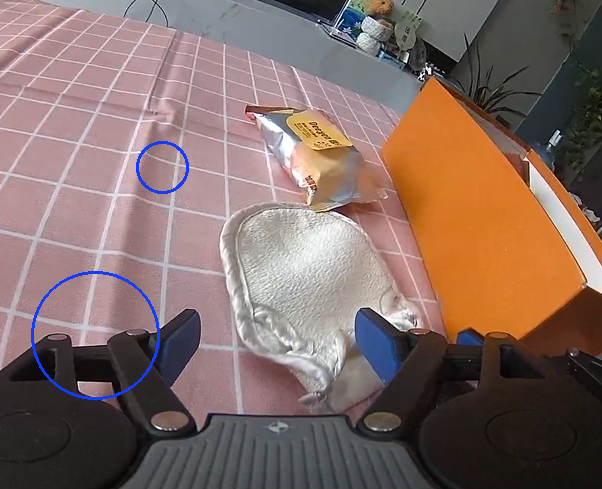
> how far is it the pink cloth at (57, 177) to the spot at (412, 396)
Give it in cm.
About 22.4 centimetres.
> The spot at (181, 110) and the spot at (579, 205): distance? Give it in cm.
About 281.0 centimetres.
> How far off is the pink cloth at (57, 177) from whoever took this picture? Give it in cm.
About 18.7 centimetres.
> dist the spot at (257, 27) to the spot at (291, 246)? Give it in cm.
About 133.8 centimetres.
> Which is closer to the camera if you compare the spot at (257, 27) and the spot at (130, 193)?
The spot at (130, 193).
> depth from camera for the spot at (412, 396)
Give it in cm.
About 6.6 centimetres.
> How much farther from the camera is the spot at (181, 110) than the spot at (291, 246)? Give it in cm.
About 6.7 centimetres.
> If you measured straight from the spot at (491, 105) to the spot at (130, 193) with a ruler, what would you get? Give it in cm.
About 203.4 centimetres.
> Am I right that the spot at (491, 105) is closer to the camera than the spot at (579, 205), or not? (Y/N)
Y.
